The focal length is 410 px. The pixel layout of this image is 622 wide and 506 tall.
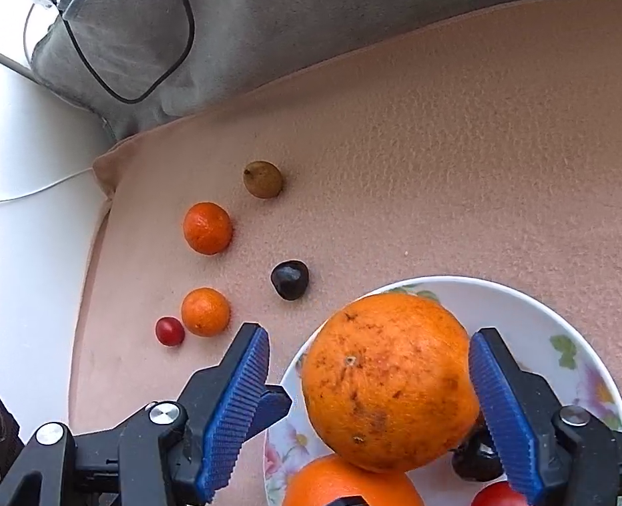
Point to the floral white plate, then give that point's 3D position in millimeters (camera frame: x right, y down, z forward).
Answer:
(596, 382), at (101, 49, 117)

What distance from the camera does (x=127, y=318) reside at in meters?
0.414

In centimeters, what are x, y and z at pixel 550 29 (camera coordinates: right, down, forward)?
(13.5, -12.9, 18.2)

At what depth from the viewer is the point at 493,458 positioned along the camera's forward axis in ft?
0.462

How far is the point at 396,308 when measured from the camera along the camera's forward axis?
5.82 inches

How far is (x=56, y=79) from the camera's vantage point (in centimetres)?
40.4

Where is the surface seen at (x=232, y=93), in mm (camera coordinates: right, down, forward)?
(-71, -137, 337)

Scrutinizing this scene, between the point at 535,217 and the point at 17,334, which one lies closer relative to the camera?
the point at 535,217

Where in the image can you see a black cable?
(191,19)

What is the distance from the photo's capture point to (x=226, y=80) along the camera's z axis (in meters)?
0.311

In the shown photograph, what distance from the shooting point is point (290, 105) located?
0.322 meters

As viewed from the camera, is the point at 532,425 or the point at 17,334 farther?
the point at 17,334

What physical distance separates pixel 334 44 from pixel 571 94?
0.520 feet

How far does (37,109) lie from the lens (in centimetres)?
43.7

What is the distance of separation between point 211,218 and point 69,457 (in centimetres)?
25.5

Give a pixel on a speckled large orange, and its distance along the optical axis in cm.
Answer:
[389, 389], 13.0 cm

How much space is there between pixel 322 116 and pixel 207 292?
0.154m

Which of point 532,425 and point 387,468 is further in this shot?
point 387,468

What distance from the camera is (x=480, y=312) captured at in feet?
0.528

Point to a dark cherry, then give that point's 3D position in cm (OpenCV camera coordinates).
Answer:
[472,466], at (6.3, 8.9, 14.4)

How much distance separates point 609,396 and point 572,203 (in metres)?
0.096
